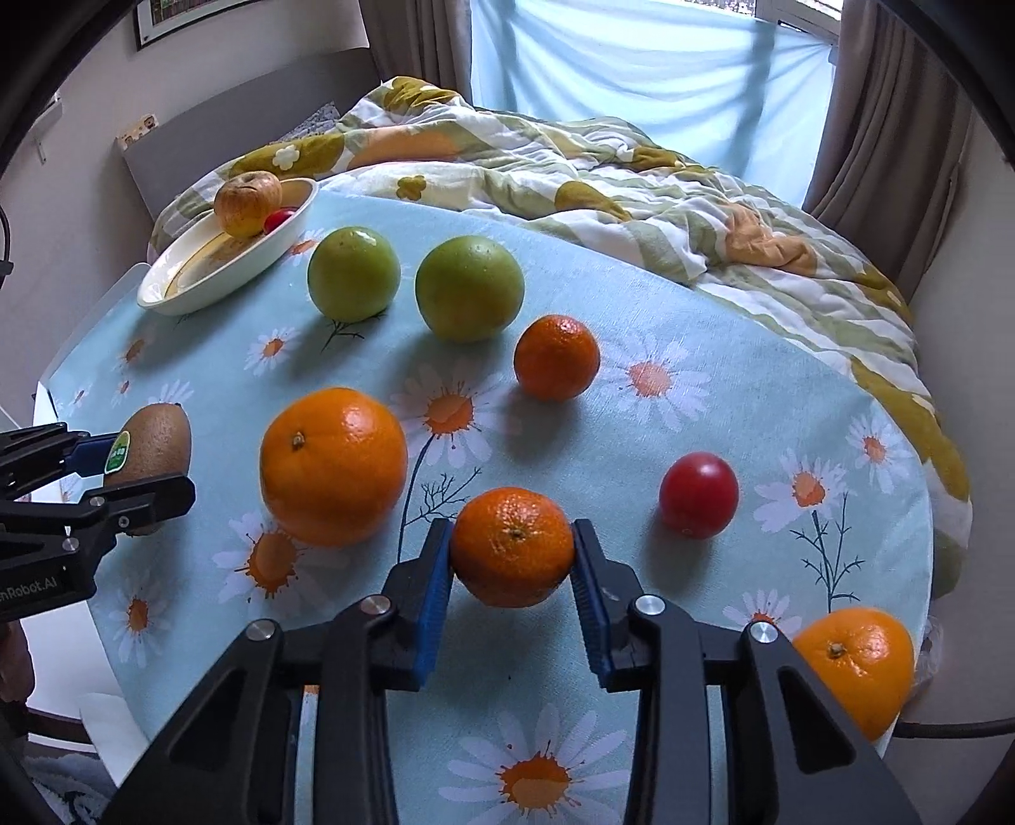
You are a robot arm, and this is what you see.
### Should a centred tool travel away from or towards the left side of the frame to grab the red cherry tomato at <698, 495>?
away from

### If the red cherry tomato at <698, 495> were in the middle of the frame, which direction, right or left, would the camera turn to put the small orange mandarin at <512, 546> there instead?
left

